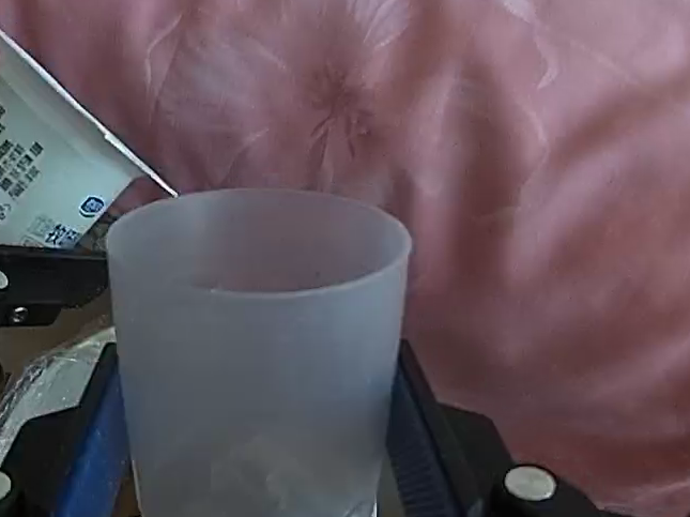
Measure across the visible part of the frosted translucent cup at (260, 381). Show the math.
True size ≈ 4.3 cm
Endpoints: (121, 381), (393, 381)
Size in the image = 393 - 121 = 272 px
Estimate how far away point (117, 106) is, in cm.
27.4
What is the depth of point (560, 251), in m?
0.210
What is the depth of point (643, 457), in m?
0.220
